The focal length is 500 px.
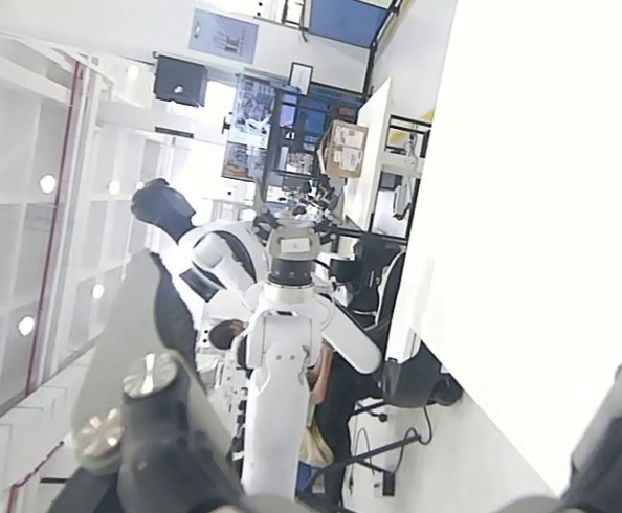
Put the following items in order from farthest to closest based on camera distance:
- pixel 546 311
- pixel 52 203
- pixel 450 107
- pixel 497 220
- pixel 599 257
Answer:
1. pixel 52 203
2. pixel 450 107
3. pixel 497 220
4. pixel 546 311
5. pixel 599 257

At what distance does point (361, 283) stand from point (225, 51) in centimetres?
290.9

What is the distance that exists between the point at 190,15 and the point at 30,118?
2.105 metres

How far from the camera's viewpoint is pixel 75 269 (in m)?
6.088

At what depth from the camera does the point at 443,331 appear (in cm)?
59.6

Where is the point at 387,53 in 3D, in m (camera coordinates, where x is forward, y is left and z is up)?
(4.615, -0.834, 2.061)

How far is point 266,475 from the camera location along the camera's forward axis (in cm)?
72.9

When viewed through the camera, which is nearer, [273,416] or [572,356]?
[572,356]

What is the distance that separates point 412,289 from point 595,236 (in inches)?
18.14

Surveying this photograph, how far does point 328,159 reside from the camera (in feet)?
6.832

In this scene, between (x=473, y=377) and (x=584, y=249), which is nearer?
(x=584, y=249)

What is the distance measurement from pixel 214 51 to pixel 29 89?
2.152 meters

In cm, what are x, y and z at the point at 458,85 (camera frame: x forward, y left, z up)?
(67.5, -23.0, 26.2)

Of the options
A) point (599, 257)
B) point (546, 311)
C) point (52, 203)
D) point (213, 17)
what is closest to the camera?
point (599, 257)

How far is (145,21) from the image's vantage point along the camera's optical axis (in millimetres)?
4745

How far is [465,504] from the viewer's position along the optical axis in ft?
6.632

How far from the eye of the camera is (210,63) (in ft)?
15.810

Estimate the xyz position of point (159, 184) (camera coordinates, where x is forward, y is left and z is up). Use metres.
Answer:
(1.966, 0.541, 0.285)

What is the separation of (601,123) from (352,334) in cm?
181.0

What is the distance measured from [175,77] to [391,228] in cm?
296.0

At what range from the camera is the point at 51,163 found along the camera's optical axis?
5905 millimetres

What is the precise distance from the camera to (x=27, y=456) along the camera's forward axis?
5.511m
